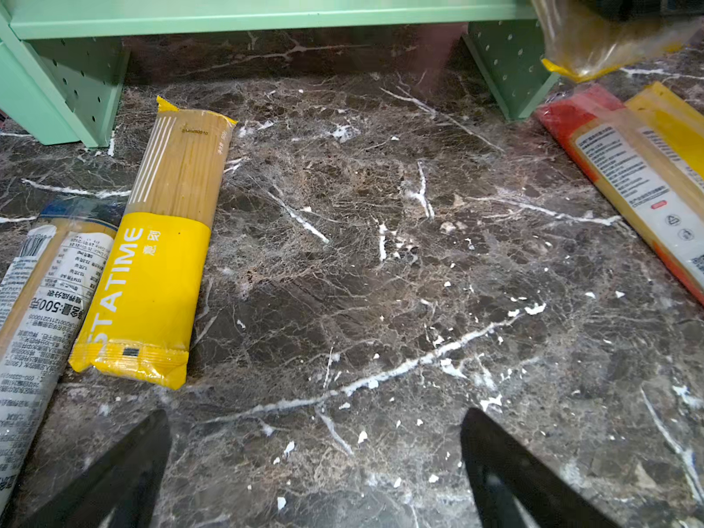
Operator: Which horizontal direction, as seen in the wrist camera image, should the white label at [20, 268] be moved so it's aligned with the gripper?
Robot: right
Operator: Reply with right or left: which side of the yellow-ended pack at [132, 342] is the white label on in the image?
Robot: left
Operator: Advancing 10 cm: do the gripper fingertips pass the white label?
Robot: nope
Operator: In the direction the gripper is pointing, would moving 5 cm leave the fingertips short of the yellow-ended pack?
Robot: yep
